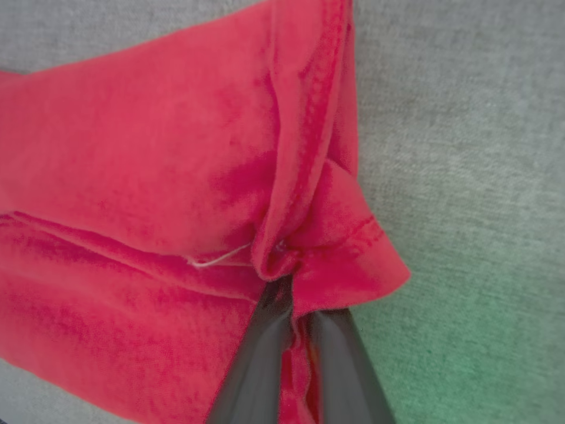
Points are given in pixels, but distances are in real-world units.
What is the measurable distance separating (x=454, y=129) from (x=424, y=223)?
2.8cm

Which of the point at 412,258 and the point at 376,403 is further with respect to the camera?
the point at 412,258

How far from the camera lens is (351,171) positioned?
0.09m

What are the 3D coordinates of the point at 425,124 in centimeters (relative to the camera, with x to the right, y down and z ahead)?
(4.1, -2.5, 8.2)

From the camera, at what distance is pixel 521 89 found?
0.247 feet

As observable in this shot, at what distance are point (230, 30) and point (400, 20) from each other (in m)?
0.05

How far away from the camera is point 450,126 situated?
0.08 meters

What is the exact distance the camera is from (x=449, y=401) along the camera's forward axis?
89 mm

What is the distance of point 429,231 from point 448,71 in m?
0.05

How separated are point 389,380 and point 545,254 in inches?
2.37

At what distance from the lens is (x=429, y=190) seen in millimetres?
83

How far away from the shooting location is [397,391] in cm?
9.3

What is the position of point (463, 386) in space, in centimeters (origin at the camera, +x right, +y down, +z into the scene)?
(5.6, 5.5, 8.7)

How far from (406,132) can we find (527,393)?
8.7cm

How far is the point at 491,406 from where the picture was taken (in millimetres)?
85

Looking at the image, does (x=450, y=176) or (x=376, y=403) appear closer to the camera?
(x=376, y=403)

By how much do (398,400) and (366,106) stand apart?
9.5 cm

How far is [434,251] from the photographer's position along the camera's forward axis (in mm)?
84

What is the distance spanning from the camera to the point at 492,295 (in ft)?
0.27

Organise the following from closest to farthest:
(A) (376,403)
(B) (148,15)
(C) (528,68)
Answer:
(A) (376,403)
(C) (528,68)
(B) (148,15)

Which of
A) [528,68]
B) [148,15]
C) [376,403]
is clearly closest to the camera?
[376,403]

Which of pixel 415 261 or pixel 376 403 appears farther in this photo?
pixel 415 261

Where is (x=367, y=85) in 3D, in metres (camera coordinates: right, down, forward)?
(0.026, -0.038, 0.086)
